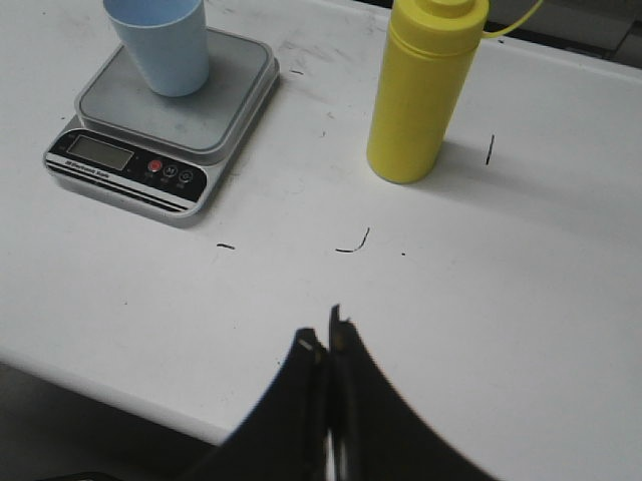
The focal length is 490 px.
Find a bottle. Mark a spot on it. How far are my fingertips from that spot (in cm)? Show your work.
Where the fingertips would meet: pixel (330, 364), depth: about 11.7 cm
Bottle: pixel (433, 34), depth: about 31.1 cm
Forward = object depth - fingertip depth = 31.1 - 11.7 = 19.4 cm
Right of the fingertips: about 6.9 cm
Down from the fingertips: about -15.3 cm
Total distance = sqrt(forward^2 + right^2 + down^2) = sqrt(19.4^2 + 6.9^2 + (-15.3)^2) = 25.7 cm
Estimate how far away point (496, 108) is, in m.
0.502
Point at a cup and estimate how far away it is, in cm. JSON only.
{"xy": [162, 32], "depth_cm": 36.6}
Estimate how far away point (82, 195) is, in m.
0.431
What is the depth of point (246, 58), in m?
0.470
